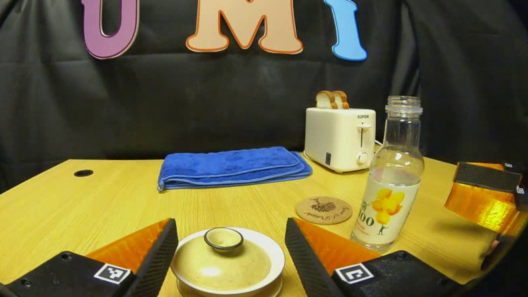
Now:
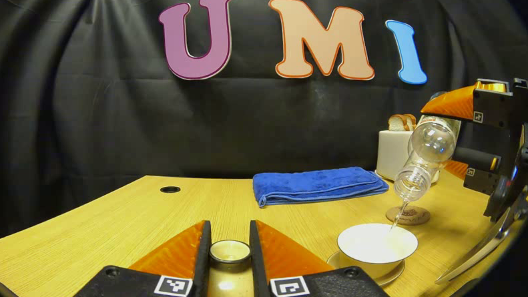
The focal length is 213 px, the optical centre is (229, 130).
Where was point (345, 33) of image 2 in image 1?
[271, 5]
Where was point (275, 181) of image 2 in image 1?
[182, 163]
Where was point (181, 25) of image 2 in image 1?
[98, 4]
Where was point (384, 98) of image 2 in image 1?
[313, 73]
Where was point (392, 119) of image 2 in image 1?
[319, 95]
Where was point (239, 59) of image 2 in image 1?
[151, 35]
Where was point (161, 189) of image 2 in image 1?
[75, 173]
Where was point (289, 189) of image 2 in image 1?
[193, 171]
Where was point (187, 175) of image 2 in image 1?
[107, 158]
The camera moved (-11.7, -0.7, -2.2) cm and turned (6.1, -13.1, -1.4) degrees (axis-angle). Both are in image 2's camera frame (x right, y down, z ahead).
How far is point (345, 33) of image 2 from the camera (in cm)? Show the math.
In image 1: (271, 5)
Lens distortion: too large to triangulate
Depth ≈ 57.0 cm
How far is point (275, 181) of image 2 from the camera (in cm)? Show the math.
In image 1: (182, 163)
Lens distortion: too large to triangulate
Depth ≈ 52.7 cm
